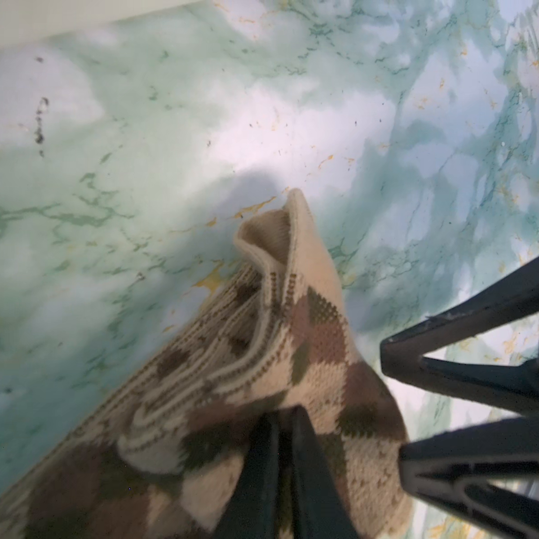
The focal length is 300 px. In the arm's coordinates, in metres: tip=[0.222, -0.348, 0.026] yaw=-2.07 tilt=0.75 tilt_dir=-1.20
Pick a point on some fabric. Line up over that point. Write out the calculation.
Fabric: pixel (285, 322)
Going straight down, the gripper lands at: (252, 403)
Gap right in the image: about -0.011 m, after correcting for the viewing angle (in raw pixels, the point is right of the landing spot)
Gap up in the image: about 0.032 m
Image right, in the arm's axes = (cos(yaw), sin(yaw)) = (cos(-2.07), sin(-2.07)) = (-0.479, -0.878)
Image up, in the arm's axes = (-sin(yaw), cos(yaw)) = (0.878, -0.479)
Move = gap right * image right + gap up * image up = -0.011 * (-0.479, -0.878) + 0.032 * (0.878, -0.479) = (0.033, -0.006) m
Target = tip + move = (0.222, -0.348) + (0.033, -0.006) = (0.255, -0.354) m
Distance to move = sqrt(0.033^2 + (-0.006)^2) = 0.034 m
Lined up to begin with (within 0.02 m)? 0.034 >= 0.02, so no
